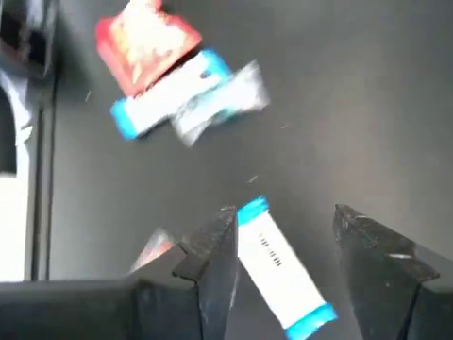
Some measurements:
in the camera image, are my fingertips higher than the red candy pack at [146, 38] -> no
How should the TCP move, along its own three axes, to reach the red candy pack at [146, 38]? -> 0.102 meters left, 0.068 meters up and 0.176 meters forward
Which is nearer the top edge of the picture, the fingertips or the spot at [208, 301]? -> the fingertips
